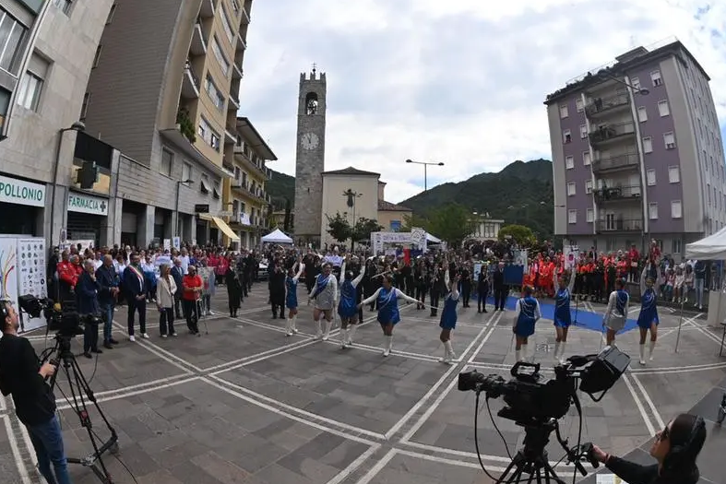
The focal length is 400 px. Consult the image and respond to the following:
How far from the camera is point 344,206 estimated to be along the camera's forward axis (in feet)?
245

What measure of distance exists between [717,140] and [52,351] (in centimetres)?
5617

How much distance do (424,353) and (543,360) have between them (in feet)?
9.01

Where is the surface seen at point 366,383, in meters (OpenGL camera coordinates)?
(0.05, -2.67, -7.60)

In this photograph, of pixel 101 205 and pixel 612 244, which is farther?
pixel 612 244

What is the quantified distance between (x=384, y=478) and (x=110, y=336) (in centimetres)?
751

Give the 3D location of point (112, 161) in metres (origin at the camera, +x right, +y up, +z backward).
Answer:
(-10.57, 3.36, -16.38)

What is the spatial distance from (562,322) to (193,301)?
9.30m

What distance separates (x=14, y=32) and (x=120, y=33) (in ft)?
39.4

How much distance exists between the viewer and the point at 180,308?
13713mm

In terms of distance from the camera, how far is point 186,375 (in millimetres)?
7426

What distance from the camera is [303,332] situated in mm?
11606

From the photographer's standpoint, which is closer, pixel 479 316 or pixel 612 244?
pixel 479 316

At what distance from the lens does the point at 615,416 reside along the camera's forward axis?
20.7 feet

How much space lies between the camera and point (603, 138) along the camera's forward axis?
41.0 metres

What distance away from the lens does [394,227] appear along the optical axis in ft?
188

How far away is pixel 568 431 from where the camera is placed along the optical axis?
5566mm

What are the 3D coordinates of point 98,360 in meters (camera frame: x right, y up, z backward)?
(-5.46, -2.43, -8.01)

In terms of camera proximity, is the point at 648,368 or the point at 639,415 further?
the point at 648,368

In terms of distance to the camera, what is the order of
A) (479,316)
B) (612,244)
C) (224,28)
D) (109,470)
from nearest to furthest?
(109,470) < (479,316) < (224,28) < (612,244)

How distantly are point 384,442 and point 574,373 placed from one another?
3.40m

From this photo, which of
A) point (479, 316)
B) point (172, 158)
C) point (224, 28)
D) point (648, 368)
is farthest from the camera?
point (224, 28)

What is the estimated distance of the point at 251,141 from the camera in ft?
149
